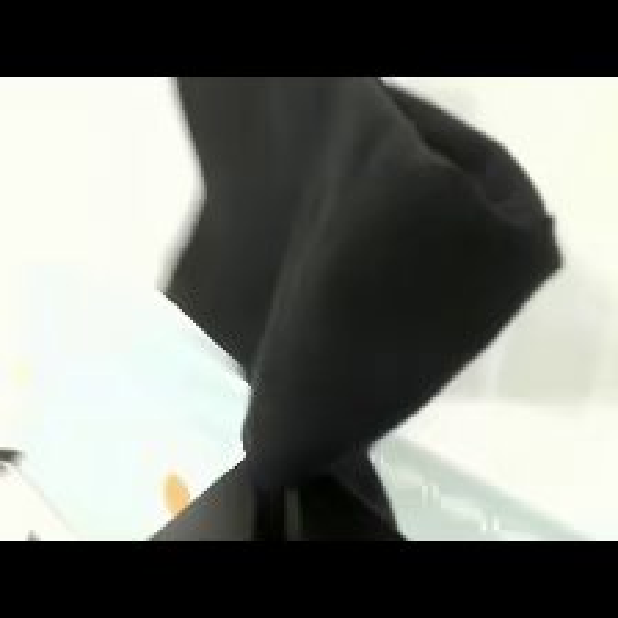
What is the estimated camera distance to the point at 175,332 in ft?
1.65

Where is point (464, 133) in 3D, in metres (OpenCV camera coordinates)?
(0.092, -0.098, 0.295)

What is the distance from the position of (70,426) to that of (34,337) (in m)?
0.12

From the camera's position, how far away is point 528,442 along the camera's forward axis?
0.29m

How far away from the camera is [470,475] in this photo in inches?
12.39

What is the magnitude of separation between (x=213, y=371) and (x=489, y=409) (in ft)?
0.73

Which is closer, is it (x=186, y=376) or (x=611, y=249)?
(x=611, y=249)

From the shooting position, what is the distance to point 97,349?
0.60 m

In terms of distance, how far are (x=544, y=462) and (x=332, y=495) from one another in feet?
0.56

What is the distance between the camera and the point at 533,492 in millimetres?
292

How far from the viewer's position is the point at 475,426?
1.015ft

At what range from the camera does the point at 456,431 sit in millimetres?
318

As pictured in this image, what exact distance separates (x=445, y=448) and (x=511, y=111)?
0.532 feet

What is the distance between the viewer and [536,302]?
0.28 meters

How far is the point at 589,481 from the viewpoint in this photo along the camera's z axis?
27.3cm

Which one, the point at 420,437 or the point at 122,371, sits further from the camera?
the point at 122,371

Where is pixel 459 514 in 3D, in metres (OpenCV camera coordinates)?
(0.097, 0.087, 0.321)

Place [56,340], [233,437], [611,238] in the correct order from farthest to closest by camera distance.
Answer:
[56,340] → [233,437] → [611,238]

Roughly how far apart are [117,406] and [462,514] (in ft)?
1.18

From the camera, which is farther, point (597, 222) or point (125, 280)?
point (125, 280)

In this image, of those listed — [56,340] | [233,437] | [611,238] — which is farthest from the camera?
[56,340]

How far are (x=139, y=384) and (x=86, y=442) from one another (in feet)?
0.43

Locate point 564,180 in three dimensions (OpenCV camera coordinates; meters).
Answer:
(0.122, -0.067, 0.262)
